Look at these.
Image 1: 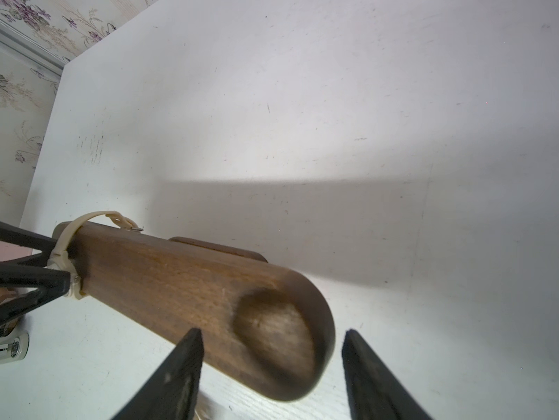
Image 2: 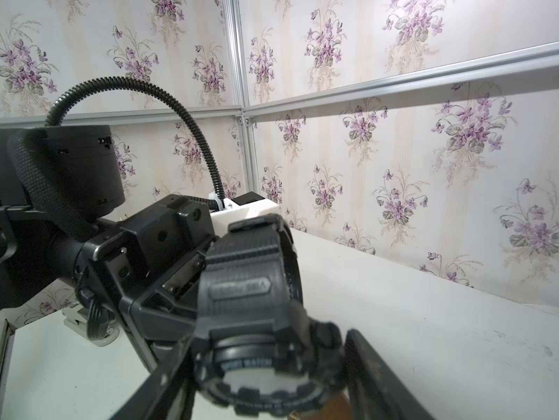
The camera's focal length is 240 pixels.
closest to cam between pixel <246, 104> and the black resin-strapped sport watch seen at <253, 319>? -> black resin-strapped sport watch seen at <253, 319>
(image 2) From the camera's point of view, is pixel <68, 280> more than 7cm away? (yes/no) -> yes
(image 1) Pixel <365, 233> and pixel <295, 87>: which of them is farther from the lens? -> pixel <295, 87>
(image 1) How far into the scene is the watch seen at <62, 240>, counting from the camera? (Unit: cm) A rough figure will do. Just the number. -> 17
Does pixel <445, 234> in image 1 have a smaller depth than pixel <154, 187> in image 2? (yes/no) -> yes
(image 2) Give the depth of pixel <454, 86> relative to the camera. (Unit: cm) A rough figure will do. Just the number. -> 47
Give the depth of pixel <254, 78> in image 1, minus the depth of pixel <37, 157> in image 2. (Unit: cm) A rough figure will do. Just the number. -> 13
